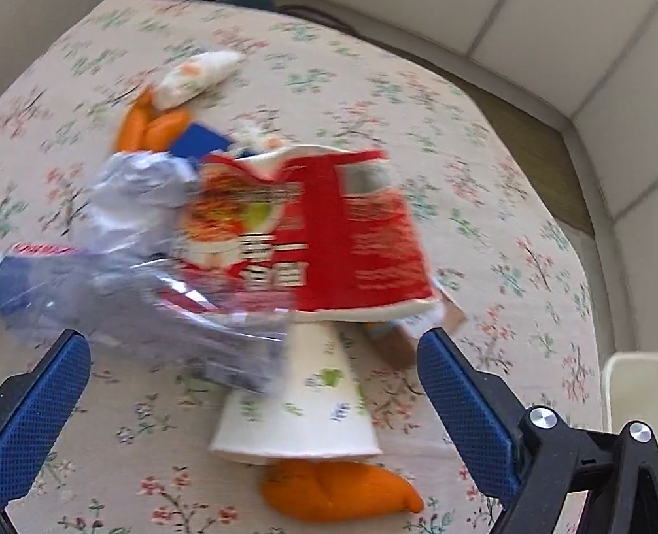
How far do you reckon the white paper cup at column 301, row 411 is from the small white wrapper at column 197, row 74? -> roughly 9.7 inches
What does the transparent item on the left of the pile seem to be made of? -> Clear plastic
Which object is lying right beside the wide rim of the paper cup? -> An orange carrot-like object
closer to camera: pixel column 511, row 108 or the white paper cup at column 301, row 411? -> the white paper cup at column 301, row 411
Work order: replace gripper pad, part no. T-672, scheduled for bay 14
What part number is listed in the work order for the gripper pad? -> T-672
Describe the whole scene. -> A pile of mixed litter sits on a surface covered with a floral cloth, including a red food packet, a clear plastic item, a crumpled white ball and a paper cup. Some orange objects lie at the edges of the pile. Two blue-padded gripper fingers reach in from the lower left and right, and pale wall panels are visible in the background.
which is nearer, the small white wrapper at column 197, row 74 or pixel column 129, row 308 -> pixel column 129, row 308
